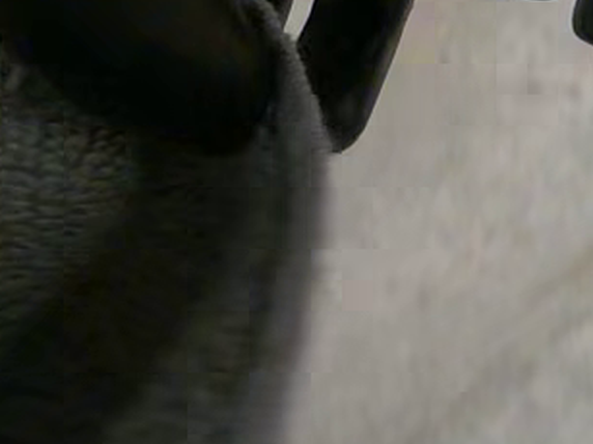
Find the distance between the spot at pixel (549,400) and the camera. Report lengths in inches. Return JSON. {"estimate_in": 22.8}
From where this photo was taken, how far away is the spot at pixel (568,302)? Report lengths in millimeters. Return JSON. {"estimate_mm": 615}
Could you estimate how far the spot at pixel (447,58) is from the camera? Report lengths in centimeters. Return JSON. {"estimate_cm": 78.8}
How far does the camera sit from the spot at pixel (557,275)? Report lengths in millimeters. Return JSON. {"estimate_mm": 630}
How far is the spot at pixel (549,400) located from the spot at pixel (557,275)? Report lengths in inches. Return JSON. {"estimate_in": 4.2}
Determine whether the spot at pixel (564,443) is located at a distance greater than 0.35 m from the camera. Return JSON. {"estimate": true}
